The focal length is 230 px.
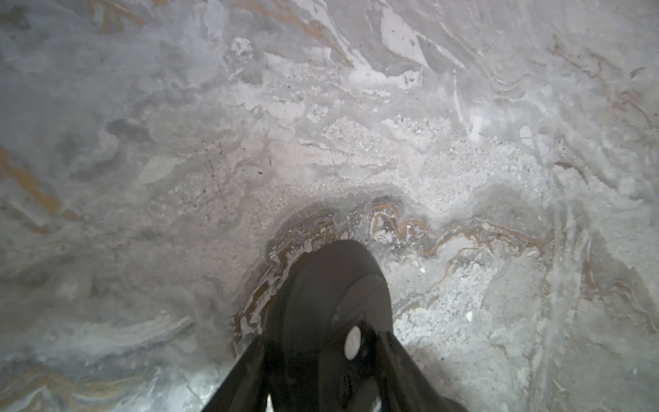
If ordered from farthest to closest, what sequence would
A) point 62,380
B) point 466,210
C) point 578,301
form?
point 578,301
point 466,210
point 62,380

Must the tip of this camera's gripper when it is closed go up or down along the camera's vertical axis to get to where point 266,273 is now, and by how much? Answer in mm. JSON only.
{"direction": "up", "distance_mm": 23}

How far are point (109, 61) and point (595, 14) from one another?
0.311 m

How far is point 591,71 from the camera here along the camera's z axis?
0.173m

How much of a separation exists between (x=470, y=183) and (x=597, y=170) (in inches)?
4.97

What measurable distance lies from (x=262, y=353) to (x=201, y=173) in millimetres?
71

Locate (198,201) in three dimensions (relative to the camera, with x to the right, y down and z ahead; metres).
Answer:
(-0.054, -0.003, 0.099)

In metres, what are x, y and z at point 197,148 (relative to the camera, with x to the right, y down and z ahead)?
(-0.054, -0.025, 0.099)

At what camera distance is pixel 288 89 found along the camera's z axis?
0.109 meters

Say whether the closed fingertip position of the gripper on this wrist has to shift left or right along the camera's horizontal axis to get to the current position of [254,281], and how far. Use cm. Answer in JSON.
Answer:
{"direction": "left", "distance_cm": 3.2}

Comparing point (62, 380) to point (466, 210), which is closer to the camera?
point (62, 380)

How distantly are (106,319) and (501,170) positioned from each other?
0.719 feet

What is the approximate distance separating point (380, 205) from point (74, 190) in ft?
0.427

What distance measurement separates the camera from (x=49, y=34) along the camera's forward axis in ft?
0.277

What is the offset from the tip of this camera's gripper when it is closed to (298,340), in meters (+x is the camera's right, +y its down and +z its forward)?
(-0.009, -0.010, -0.018)

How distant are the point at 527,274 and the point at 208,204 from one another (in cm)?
20.2

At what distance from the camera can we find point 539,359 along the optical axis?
16.3 cm

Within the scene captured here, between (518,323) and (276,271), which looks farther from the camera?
(518,323)

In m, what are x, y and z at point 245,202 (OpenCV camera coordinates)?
(-0.036, -0.003, 0.105)

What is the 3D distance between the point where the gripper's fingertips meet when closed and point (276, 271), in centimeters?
3.5

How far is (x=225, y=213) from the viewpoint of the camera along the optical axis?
0.102m

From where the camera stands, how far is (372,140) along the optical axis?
0.122m

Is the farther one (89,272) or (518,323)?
(518,323)

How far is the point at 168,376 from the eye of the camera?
0.097 metres

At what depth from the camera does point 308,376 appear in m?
0.075

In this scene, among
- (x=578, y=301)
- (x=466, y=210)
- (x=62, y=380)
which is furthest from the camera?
(x=578, y=301)

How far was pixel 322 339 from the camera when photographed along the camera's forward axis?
0.078 m
